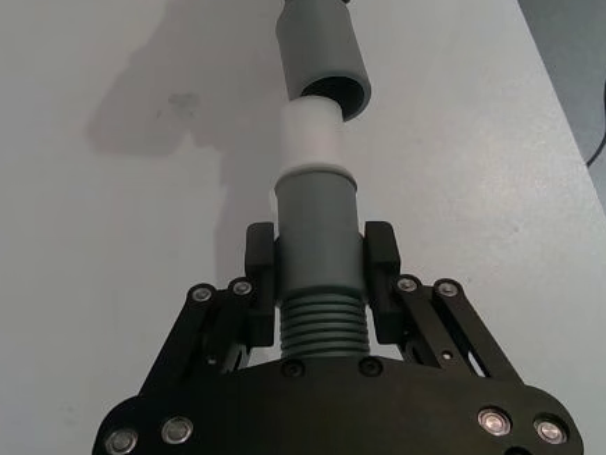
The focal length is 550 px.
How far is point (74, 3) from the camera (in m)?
0.346
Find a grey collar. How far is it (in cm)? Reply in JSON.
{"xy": [316, 220], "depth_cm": 16.4}
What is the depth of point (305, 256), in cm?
15.9
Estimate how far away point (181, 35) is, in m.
0.329
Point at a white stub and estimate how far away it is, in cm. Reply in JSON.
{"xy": [310, 138], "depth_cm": 17.7}
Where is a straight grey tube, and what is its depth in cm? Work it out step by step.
Pixel: (321, 45)
Edges: (277, 33), (350, 15)
Apparent size = sqrt((350 - 277)^2 + (33 - 15)^2) = 75 px
True size ≈ 2.8 cm
Depth = focal length * true size / apparent size = 550 * 2.8 / 75 = 20.5 cm
